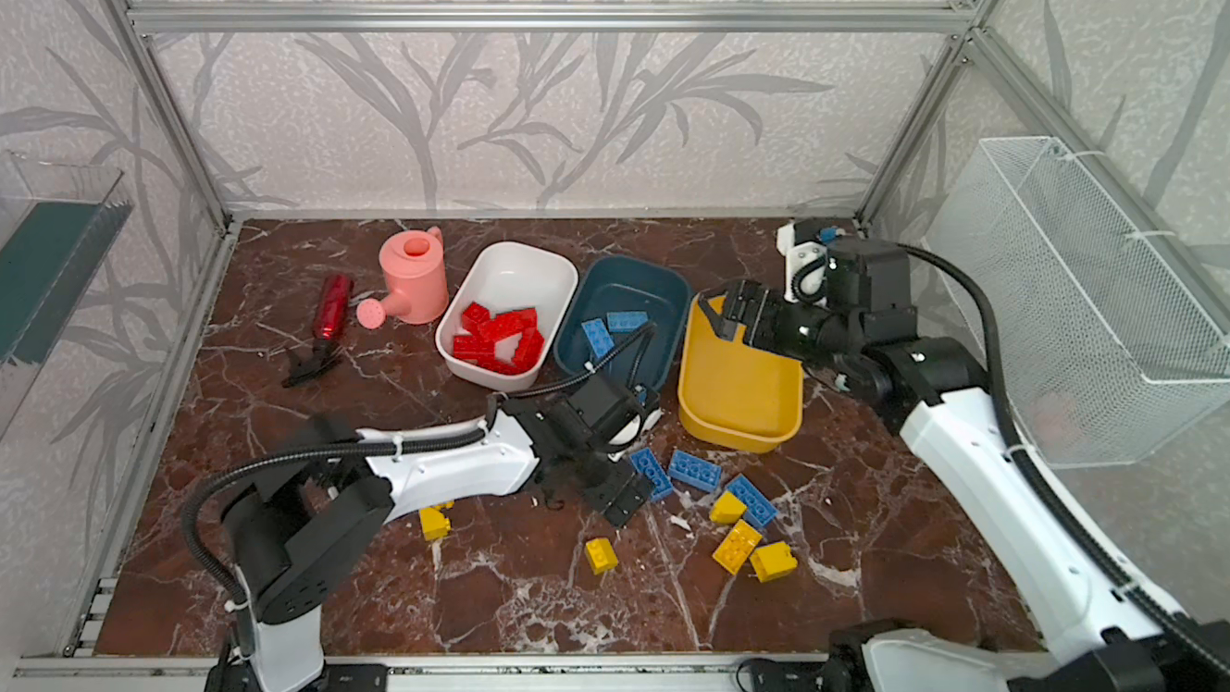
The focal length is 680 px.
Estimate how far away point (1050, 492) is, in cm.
45.7
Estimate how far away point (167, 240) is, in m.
1.116
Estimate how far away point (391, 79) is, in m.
1.059
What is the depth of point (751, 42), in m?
1.021
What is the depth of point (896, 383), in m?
0.538
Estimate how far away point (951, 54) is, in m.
0.999
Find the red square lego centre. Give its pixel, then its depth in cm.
(475, 317), 103.9 cm
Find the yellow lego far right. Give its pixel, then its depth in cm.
(776, 560), 83.0 cm
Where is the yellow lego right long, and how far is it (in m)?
(733, 551), 0.849 m
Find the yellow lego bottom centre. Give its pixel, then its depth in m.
(602, 557), 0.829 m
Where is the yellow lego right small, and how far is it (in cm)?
(727, 508), 86.9 cm
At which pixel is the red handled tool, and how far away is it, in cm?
(334, 296), 106.1 cm
